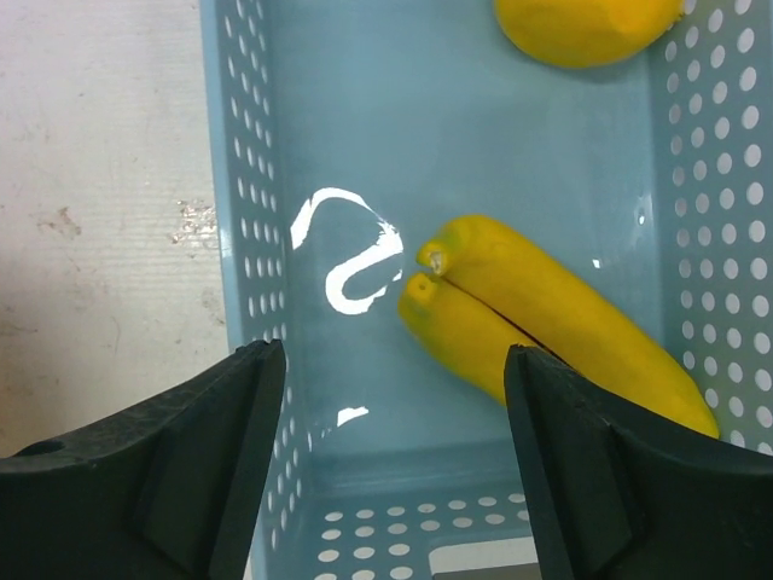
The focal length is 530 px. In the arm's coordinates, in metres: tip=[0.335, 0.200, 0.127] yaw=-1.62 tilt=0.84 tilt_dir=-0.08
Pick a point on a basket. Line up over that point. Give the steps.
Basket: at (394, 126)
Where the gripper would land: (389, 318)
Offset right in the picture ≈ 0.003 m
Offset up in the picture ≈ 0.096 m
Picture right, in the arm's axes = (cos(yaw), sin(yaw)) = (cos(-1.62), sin(-1.62)) = (-0.049, -0.999)
Picture up, in the arm's axes = (-sin(yaw), cos(yaw)) = (0.999, -0.049)
Move = offset right × picture right + offset up × picture up = 0.003 × (-0.049, -0.999) + 0.096 × (0.999, -0.049) = (0.096, -0.008) m
Goal = tip + move = (0.335, 0.200) + (0.096, -0.008) = (0.431, 0.192) m
Distance to move = √(0.096² + (-0.008)²) = 0.096 m
Lined up to begin with (within 0.02 m)? 0.096 ≥ 0.02, so no
